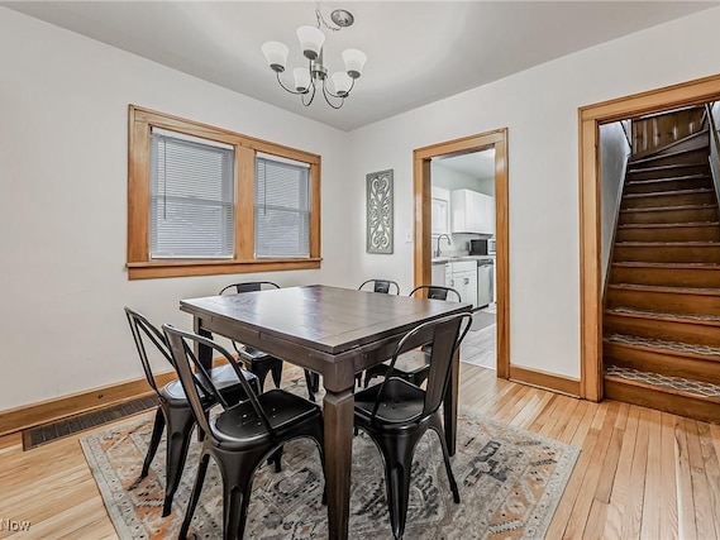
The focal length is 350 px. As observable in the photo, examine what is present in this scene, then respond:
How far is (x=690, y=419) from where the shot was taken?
2241 millimetres

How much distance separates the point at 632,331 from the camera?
9.44 ft

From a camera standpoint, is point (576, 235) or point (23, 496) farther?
point (576, 235)

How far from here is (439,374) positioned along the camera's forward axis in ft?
4.43

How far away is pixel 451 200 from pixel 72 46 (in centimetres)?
533

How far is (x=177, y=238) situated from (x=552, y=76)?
3.34 metres

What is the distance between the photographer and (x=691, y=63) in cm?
217

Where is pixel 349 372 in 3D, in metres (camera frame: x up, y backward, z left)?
(-0.36, -1.23, 0.03)

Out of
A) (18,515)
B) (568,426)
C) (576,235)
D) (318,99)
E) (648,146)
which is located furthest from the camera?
(648,146)

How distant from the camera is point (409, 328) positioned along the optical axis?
1.50 m

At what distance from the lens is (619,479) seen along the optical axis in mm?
1697

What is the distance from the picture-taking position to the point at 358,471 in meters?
1.79

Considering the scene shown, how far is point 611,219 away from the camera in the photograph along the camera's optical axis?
329cm

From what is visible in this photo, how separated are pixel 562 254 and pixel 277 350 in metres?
2.37

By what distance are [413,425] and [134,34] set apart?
305 cm

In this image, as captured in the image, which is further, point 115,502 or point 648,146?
point 648,146

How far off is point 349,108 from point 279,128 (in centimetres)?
77

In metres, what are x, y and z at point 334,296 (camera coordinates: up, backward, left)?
(-0.18, -2.33, 0.17)

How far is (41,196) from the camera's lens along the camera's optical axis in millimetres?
2310

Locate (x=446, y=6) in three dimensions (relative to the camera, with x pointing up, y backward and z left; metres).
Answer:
(1.61, -2.12, -0.53)

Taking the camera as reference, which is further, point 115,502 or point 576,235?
point 576,235

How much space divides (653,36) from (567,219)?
4.19 feet

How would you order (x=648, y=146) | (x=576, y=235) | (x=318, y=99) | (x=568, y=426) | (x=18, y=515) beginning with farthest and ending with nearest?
(x=648, y=146) > (x=318, y=99) > (x=576, y=235) > (x=568, y=426) > (x=18, y=515)
